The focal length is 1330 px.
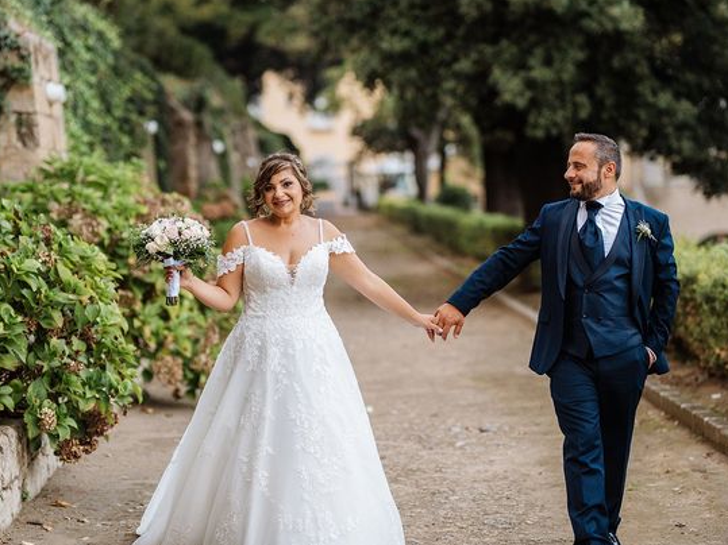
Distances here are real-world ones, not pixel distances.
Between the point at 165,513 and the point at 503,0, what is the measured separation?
11.9m

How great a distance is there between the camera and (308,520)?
5.63 meters

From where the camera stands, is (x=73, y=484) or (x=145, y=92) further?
(x=145, y=92)

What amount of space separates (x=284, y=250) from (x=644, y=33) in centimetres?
1148

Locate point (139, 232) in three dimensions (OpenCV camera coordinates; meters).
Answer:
(-1.03, -0.18, 6.09)

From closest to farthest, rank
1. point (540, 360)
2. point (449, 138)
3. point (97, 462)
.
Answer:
point (540, 360) < point (97, 462) < point (449, 138)

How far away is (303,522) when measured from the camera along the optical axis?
562 centimetres

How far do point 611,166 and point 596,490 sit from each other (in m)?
1.40

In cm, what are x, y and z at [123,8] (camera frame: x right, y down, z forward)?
(-516, -567, 2845)

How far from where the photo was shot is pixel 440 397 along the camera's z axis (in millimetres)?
10776

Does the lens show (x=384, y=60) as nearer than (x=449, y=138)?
Yes

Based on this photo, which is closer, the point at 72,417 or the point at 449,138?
the point at 72,417

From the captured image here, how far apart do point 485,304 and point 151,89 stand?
6262mm

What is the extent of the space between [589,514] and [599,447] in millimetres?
293

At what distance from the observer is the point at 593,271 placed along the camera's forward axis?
571cm

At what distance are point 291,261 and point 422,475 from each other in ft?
7.73

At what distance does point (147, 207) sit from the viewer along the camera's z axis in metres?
9.88

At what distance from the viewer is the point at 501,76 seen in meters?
16.0

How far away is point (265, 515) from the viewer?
18.5 ft

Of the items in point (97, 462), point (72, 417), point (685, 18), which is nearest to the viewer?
point (72, 417)

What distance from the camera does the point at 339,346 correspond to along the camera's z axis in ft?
19.9

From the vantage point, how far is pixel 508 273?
6.07 metres

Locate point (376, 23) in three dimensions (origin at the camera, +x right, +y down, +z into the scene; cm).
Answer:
(16, -337, 1796)
